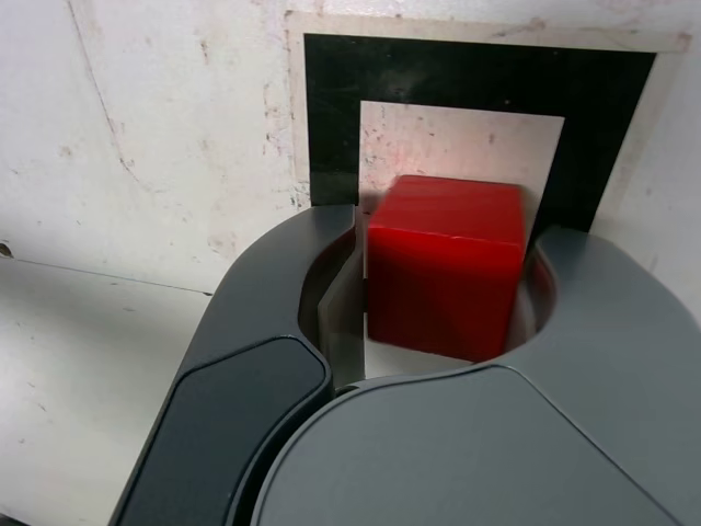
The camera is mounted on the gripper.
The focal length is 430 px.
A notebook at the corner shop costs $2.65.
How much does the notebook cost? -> $2.65
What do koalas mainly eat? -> Eucalyptus leaves
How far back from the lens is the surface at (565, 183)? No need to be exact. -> 5 in
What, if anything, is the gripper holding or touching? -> It appears to be holding a red cube between its jaws.
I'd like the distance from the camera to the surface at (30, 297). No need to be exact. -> 9 in
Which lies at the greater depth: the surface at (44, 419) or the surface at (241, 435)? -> the surface at (44, 419)
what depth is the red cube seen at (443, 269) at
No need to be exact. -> 4 in
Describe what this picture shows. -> A close-up view past a grey gripper shows a red cube between its jaws, in front of a scuffed white surface with a thick black square outline.
